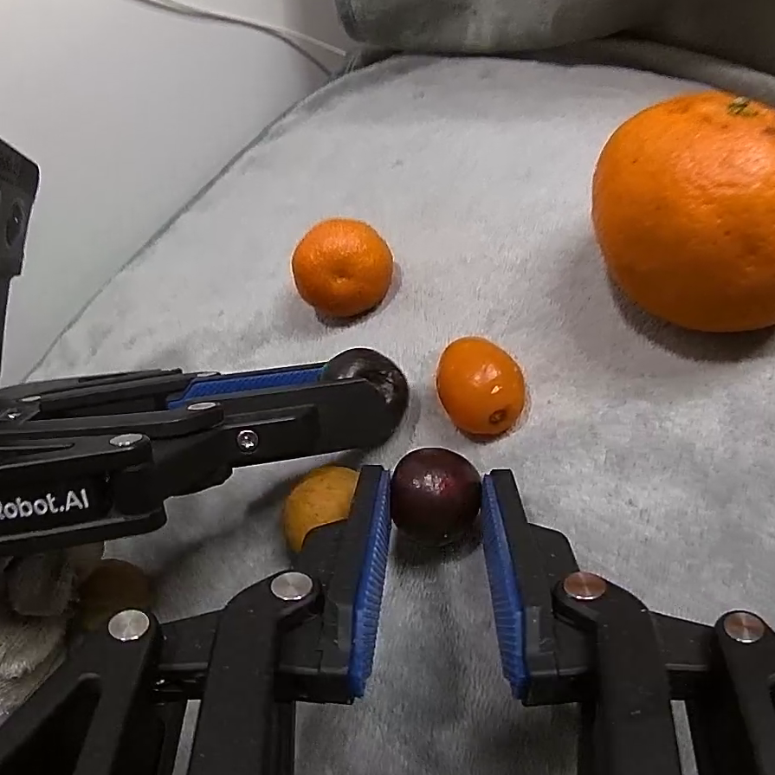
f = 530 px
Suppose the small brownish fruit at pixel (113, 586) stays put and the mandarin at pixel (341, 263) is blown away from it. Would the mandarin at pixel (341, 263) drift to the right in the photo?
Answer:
Yes
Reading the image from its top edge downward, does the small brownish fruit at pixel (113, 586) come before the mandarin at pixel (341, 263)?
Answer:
No
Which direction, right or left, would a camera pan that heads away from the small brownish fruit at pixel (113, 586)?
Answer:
Right
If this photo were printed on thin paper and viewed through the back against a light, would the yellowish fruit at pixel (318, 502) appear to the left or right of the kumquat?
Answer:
Right
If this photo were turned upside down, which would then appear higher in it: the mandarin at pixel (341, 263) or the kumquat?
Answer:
The kumquat
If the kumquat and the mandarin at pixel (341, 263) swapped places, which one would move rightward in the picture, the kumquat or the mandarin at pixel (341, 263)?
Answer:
The mandarin
